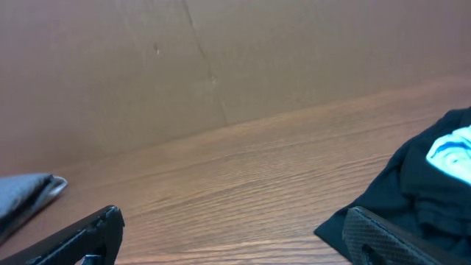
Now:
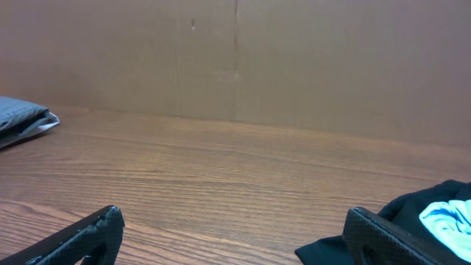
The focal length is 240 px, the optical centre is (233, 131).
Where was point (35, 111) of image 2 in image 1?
[40, 180]
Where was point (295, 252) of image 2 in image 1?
[314, 233]
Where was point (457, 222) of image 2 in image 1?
[467, 150]
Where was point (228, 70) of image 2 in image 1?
[204, 79]
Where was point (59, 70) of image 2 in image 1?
[52, 134]
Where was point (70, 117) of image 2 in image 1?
[76, 174]
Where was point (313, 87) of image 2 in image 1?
[290, 67]
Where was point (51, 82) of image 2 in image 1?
[49, 147]
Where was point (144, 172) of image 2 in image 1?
[155, 203]
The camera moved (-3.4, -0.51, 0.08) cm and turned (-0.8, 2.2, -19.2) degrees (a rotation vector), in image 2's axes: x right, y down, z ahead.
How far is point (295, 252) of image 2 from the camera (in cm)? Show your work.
Same point in image 1: (314, 233)
Lens distortion: small
With the camera's turn undone = (314, 233) rotated by (0.8, -2.2, 19.2) degrees = (267, 247)
Parallax in x = 267 − 295 = -28 px
Pixels from centre = 267 − 233 = 34 px
Depth = (focal length × move right − pixels from centre × move ahead) ÷ parallax = (240 × (-3.4) − 34 × 0.08) ÷ (-28) = (-816 − 2.72) ÷ (-28) = -818.72 ÷ (-28) = 29.2 cm
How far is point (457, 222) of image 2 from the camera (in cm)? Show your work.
Same point in image 1: (467, 150)
Lens distortion: small
With the camera's turn undone = (467, 150) rotated by (0.8, -2.2, 19.2) degrees = (431, 218)
Parallax in x = 431 − 457 = -26 px
Pixels from centre = 431 − 233 = 198 px
Depth = (focal length × move right − pixels from centre × move ahead) ÷ parallax = (240 × (-3.4) − 198 × 0.08) ÷ (-26) = (-816 − 15.84) ÷ (-26) = -831.84 ÷ (-26) = 32.0 cm
